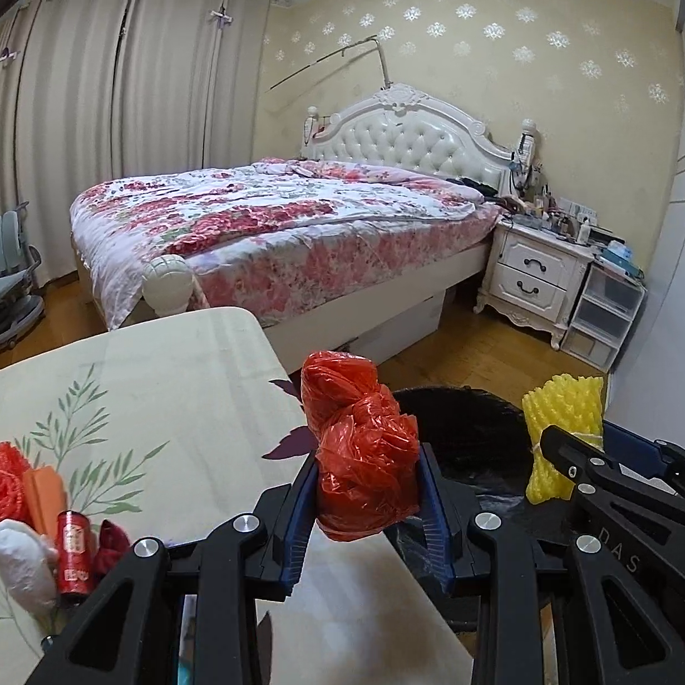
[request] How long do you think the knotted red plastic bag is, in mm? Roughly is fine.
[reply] 64 millimeters
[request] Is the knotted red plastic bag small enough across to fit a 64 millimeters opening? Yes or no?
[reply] yes
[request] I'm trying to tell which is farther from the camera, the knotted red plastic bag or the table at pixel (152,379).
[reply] the table
